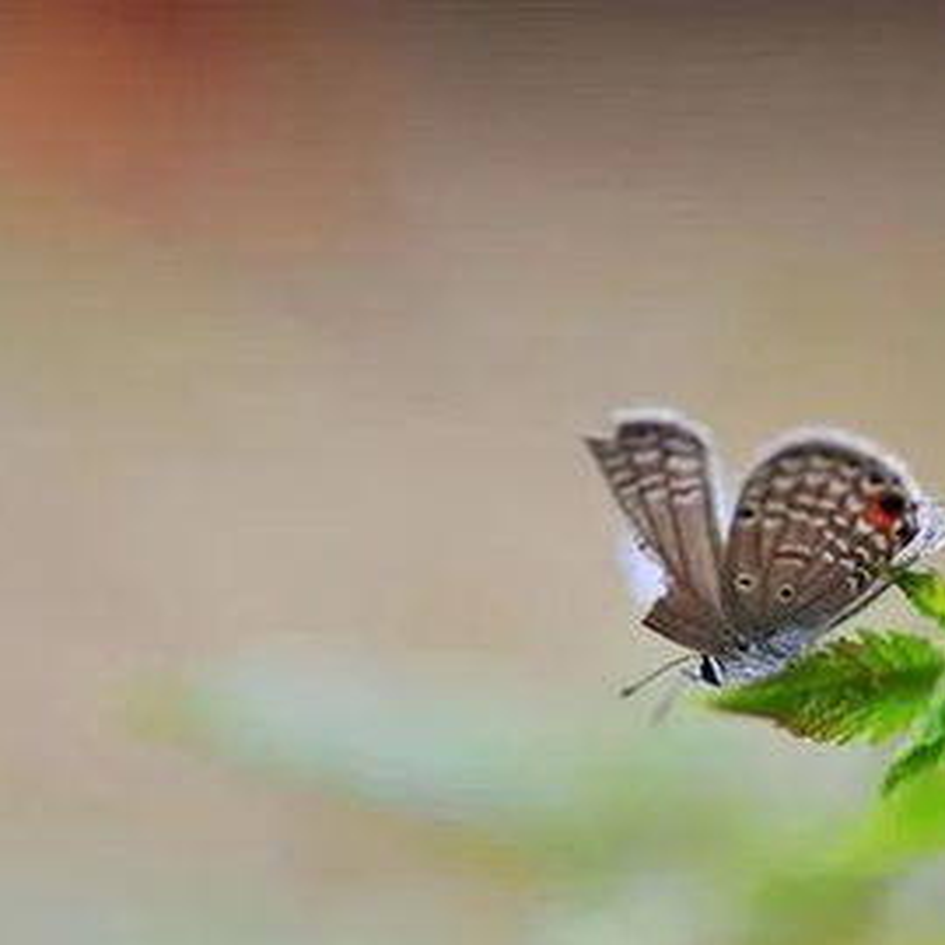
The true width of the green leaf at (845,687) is 6 millimeters.
